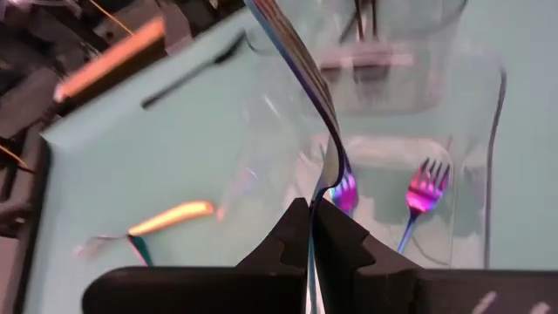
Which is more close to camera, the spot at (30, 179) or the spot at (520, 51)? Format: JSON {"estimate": "spot at (520, 51)"}
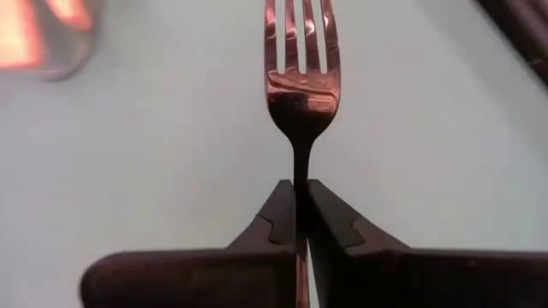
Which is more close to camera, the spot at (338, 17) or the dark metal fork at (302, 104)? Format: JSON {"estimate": "dark metal fork at (302, 104)"}
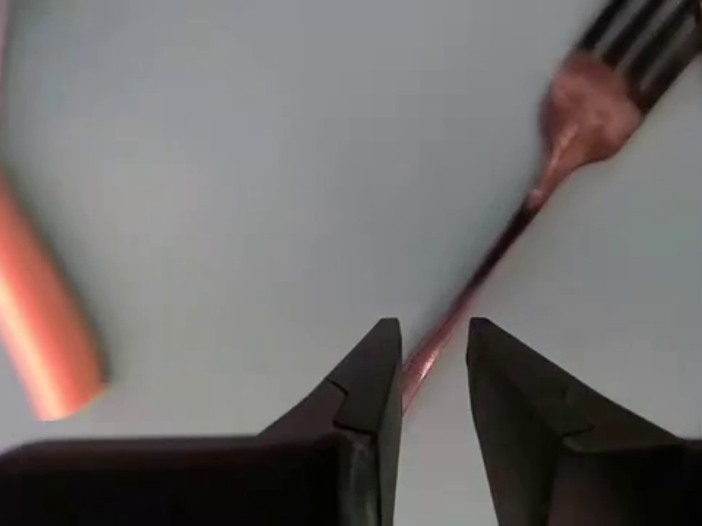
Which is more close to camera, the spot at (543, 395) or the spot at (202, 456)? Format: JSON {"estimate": "spot at (202, 456)"}
